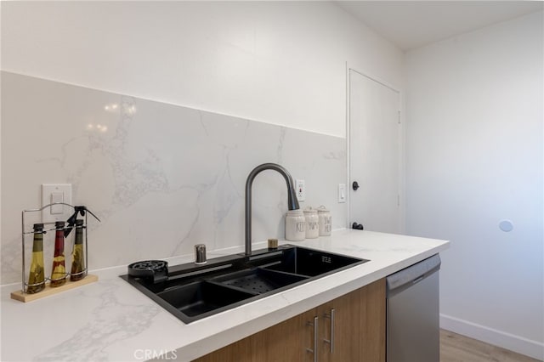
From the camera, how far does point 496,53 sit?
7.57ft

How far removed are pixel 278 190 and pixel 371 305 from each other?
2.37 ft

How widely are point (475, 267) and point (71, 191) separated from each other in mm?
2782

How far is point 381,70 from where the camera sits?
8.18ft

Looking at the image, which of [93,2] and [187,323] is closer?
[187,323]

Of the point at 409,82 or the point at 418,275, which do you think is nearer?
the point at 418,275

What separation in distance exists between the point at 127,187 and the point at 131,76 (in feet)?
1.32

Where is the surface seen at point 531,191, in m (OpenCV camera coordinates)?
(1.87, 0.08, 2.14)

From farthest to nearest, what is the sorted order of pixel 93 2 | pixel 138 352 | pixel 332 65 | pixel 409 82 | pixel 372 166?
pixel 409 82, pixel 372 166, pixel 332 65, pixel 93 2, pixel 138 352

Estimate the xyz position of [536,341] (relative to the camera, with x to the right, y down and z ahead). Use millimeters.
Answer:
(1879, 1137, 2109)

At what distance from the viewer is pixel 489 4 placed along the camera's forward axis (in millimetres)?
2061

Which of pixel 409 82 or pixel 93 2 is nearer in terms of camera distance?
pixel 93 2

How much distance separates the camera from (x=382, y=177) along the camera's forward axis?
249cm

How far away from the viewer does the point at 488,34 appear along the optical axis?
2.35 meters

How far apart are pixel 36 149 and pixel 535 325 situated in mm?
3066

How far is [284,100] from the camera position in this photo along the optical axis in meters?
1.65

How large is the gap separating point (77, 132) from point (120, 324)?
637 mm

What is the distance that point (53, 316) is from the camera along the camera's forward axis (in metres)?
0.66

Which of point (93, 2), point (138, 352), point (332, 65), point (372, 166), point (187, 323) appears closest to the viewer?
point (138, 352)

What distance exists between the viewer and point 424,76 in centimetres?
269

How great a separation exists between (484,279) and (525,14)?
2010mm

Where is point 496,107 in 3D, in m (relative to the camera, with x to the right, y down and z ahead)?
(1.74, -0.57, 2.31)

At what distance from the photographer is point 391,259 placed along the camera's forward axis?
1.20 m
